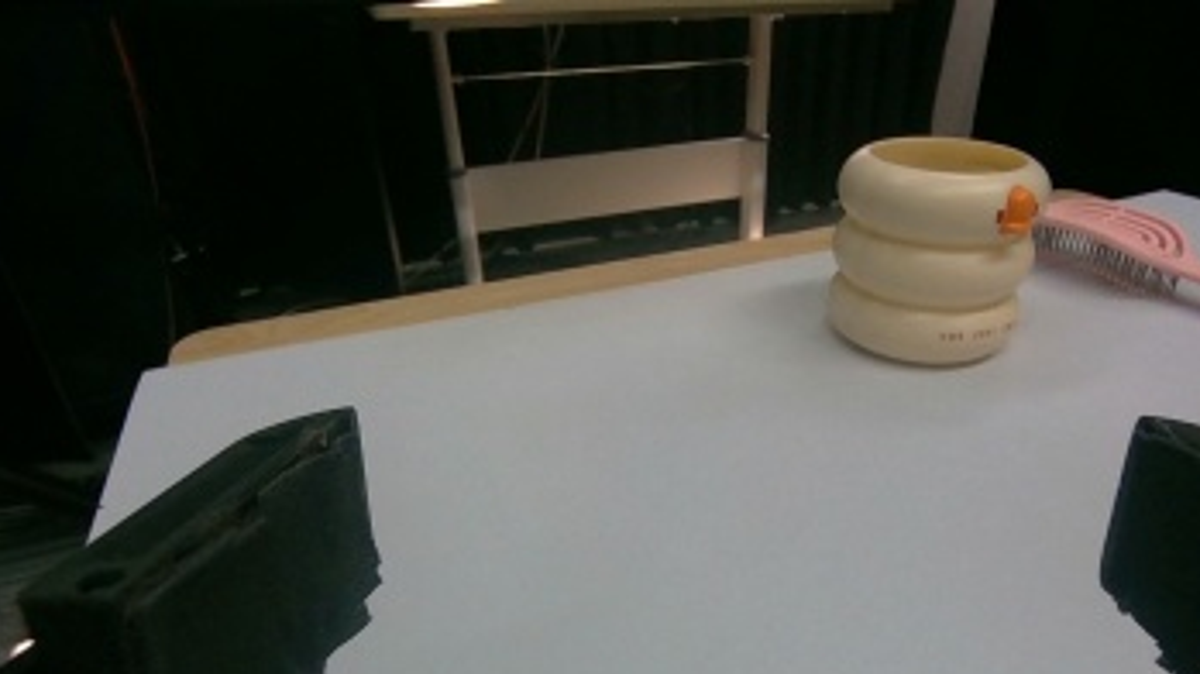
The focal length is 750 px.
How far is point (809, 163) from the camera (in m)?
2.404
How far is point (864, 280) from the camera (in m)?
0.384
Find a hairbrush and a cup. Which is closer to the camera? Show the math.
Hairbrush: at (1129, 245), depth ≈ 46.6 cm
Cup: at (943, 197), depth ≈ 34.5 cm
Depths: 34.5 < 46.6
Answer: cup
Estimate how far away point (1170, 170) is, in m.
1.162
